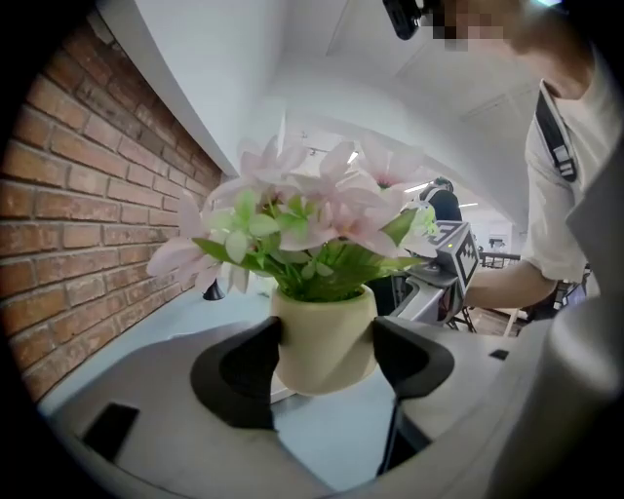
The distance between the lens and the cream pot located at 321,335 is 9 cm.
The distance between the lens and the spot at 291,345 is 10 cm.
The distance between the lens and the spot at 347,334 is 9 cm.
